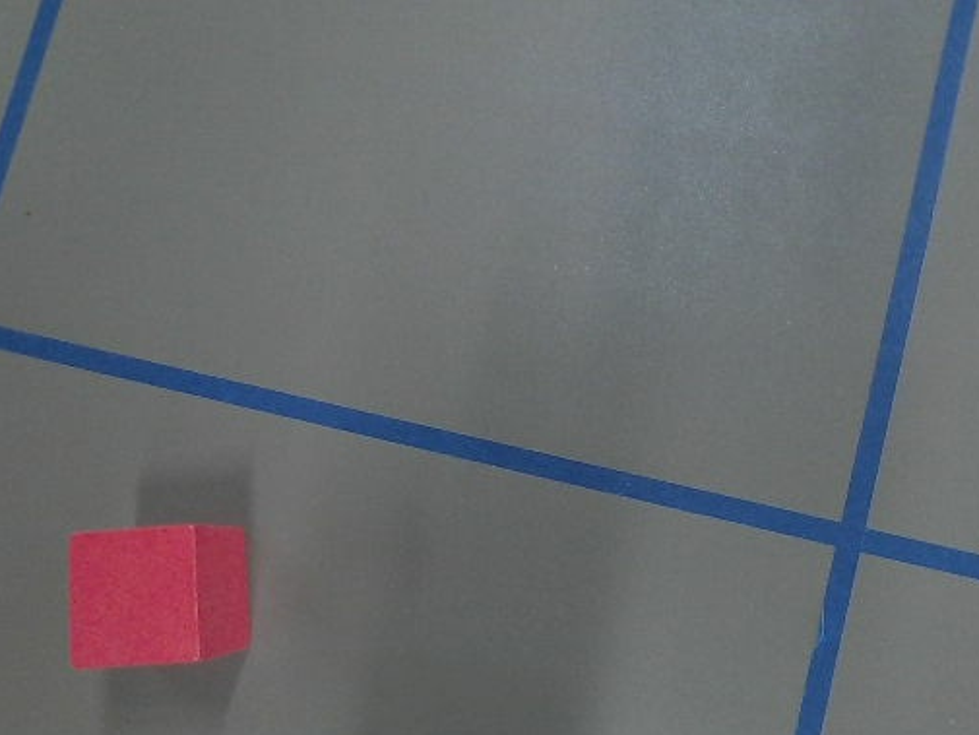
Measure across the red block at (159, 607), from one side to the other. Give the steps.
Actual span ≈ 5.0 cm
Edges: (155, 528), (162, 664)
Apparent span = √((162 − 155)² + (664 − 528)²) = 136 px
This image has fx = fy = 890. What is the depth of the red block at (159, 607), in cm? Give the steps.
Distance from the camera = focal length × actual span ÷ apparent span = 890 × 5.0 ÷ 136 = 32.7 cm
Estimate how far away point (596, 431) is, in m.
0.376
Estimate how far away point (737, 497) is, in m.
0.370
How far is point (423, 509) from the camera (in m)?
0.377
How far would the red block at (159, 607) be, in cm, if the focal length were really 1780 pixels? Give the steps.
Distance from the camera = focal length × actual span ÷ apparent span = 1780 × 5.0 ÷ 136 = 65.4 cm
